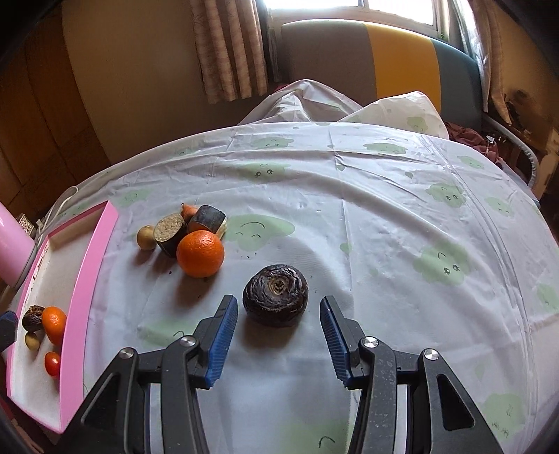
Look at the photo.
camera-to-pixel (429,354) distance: 6.1 centimetres
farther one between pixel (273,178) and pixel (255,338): Pixel (273,178)
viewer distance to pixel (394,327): 12.3 centimetres
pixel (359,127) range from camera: 33.6 centimetres
